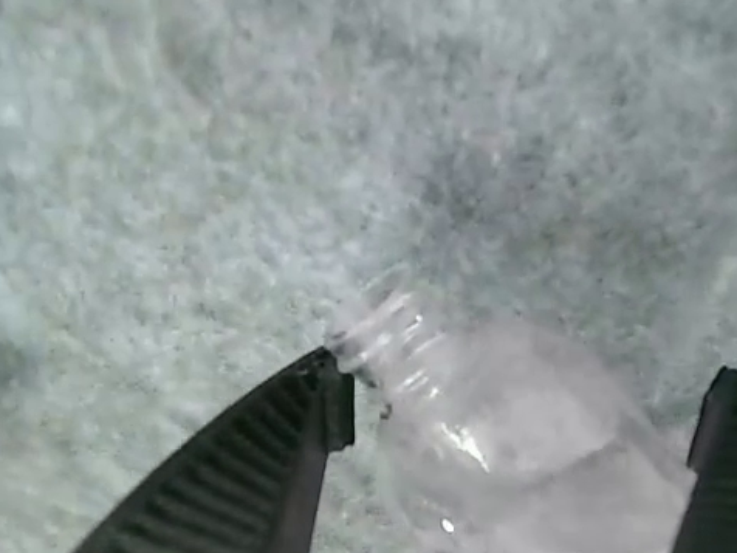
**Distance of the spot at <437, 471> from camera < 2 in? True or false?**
False.

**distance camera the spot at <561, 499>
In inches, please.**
5.2

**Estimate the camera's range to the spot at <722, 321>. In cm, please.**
12.1

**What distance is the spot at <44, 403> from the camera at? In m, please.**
0.145

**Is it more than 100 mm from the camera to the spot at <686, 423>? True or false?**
True.

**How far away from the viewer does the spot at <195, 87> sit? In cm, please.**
11.1

